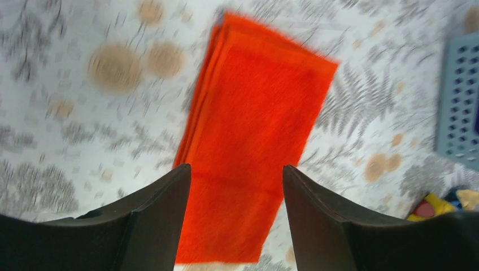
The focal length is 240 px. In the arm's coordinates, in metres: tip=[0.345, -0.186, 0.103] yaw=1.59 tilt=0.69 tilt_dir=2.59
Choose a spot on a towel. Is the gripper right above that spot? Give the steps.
Towel: at (265, 79)
Spot straight below the gripper: (198, 131)
Offset right in the picture ≈ 0.070 m
Offset up in the picture ≈ 0.047 m
Picture right, in the arm's axes = (cos(yaw), sin(yaw)) = (cos(1.59), sin(1.59)) = (-0.019, 1.000)
Picture up, in the arm's axes = (-sin(yaw), cos(yaw)) = (-1.000, -0.019)
Move = offset right × picture right + offset up × picture up = 0.070 × (-0.019, 1.000) + 0.047 × (-1.000, -0.019) = (-0.048, 0.069) m
Goal = tip + move = (0.345, -0.186) + (-0.048, 0.069) = (0.297, -0.117) m
Distance to move = √((-0.048)² + 0.069²) = 0.084 m
Lined up (within 0.02 m)? 0.084 ≥ 0.02, so no
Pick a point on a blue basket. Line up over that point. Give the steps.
Blue basket: at (458, 129)
Spot straight below the gripper: (198, 131)
Offset right in the picture ≈ 0.404 m
Offset up in the picture ≈ -0.036 m
Picture right, in the arm's axes = (cos(yaw), sin(yaw)) = (cos(1.59), sin(1.59)) = (-0.019, 1.000)
Picture up, in the arm's axes = (-sin(yaw), cos(yaw)) = (-1.000, -0.019)
Move = offset right × picture right + offset up × picture up = 0.404 × (-0.019, 1.000) + (-0.036) × (-1.000, -0.019) = (0.028, 0.405) m
Goal = tip + move = (0.345, -0.186) + (0.028, 0.405) = (0.373, 0.219) m
Distance to move = √(0.028² + 0.405²) = 0.406 m
Lined up to begin with (within 0.02 m)? 0.406 ≥ 0.02, so no
